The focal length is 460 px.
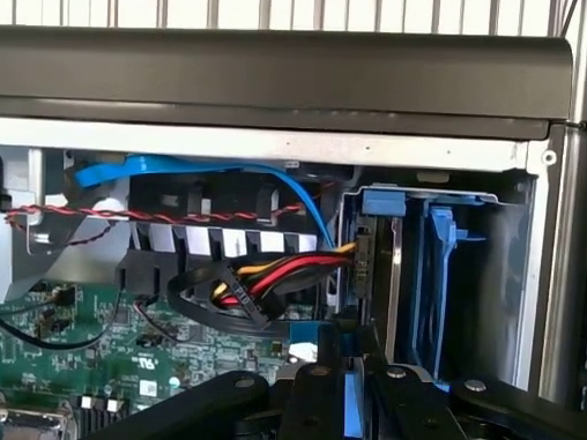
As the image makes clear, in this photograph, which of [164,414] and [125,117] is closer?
[164,414]

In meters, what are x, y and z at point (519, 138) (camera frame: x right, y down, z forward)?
(0.077, -0.028, 0.150)

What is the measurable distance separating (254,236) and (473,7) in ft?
0.75

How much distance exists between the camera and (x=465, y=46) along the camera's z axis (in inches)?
6.04

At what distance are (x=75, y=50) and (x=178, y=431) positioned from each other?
0.15 metres

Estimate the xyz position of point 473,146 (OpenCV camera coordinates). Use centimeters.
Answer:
(6.2, -2.5, 15.3)

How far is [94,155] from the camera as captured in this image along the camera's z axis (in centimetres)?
19.4

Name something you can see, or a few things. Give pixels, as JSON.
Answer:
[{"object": "disk", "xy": [356, 409]}]

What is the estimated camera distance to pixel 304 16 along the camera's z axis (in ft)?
1.09

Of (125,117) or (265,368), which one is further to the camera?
(265,368)

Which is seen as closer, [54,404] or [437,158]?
[437,158]

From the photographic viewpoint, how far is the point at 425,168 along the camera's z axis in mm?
158

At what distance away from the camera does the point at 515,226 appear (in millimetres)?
171

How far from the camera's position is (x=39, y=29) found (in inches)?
7.12

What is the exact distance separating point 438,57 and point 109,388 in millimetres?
328

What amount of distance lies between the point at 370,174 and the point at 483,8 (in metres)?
0.21

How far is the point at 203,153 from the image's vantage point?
0.17 metres

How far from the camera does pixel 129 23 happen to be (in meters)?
0.35
